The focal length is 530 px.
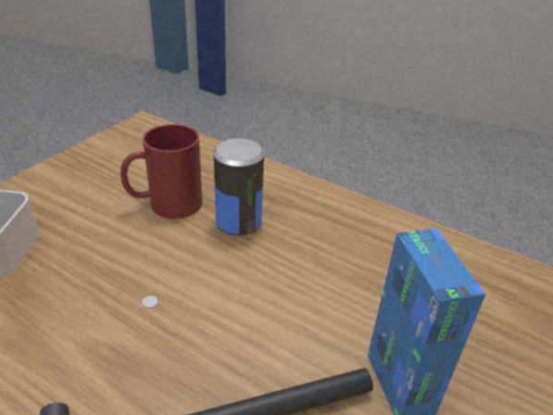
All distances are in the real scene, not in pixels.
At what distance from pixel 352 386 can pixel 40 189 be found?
22.08 inches

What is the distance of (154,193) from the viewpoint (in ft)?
2.468

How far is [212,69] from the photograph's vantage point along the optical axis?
270.7 centimetres

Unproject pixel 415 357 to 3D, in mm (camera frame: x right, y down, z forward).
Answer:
(122, 132, 467)

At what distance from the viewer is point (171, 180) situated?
2.389 ft

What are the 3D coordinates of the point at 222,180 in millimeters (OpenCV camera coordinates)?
(-69, -35, 689)

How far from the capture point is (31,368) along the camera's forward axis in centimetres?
55.1

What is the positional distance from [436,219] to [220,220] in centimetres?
143.5

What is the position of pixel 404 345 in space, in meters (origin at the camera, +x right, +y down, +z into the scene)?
(0.117, 0.126, 0.488)

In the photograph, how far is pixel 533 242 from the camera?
1914mm

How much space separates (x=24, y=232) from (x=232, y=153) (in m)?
0.288

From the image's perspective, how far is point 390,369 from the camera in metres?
0.525

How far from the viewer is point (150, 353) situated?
1.884ft

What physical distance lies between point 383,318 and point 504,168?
2.005 meters

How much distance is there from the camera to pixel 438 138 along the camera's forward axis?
250.3 cm

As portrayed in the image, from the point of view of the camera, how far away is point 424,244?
47.0 cm
